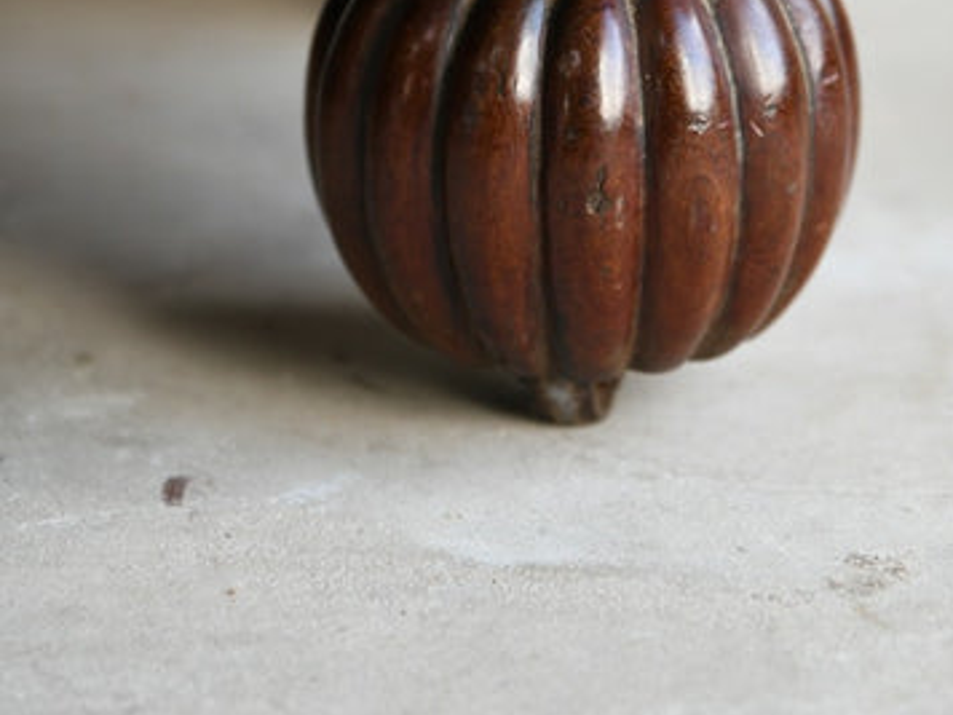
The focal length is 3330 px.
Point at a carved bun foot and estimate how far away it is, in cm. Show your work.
Position in the image: (582, 132)
Opposite edges: (314, 159), (855, 105)
Size in pixels = √((855 - 314)² + (159 - 105)²) = 544 px
Actual size ≈ 11.5 cm
Distance = focal length × actual size / size in pixels = 3330 × 11.5 / 544 = 70.4 cm
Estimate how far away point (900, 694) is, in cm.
64.8
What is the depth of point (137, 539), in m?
0.704
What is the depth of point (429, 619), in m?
0.674
